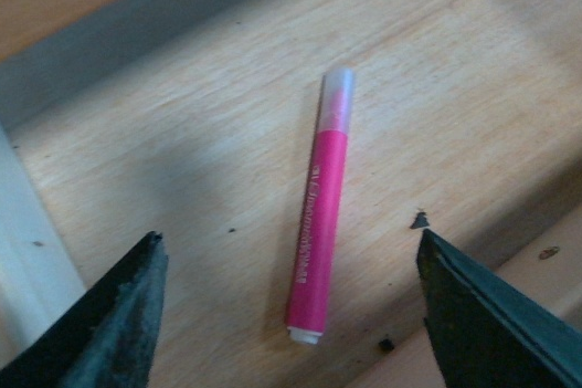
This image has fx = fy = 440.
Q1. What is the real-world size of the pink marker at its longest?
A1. 136 mm

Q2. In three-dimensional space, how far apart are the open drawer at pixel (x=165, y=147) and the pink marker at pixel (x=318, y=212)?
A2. 83 mm

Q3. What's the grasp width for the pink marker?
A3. 17 mm

